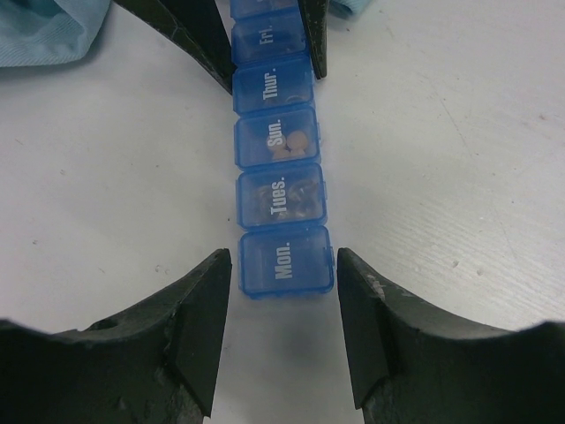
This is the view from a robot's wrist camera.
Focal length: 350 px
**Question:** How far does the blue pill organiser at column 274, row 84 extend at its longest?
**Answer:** 0.04 meters

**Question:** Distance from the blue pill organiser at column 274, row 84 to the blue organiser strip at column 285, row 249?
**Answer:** 0.08 meters

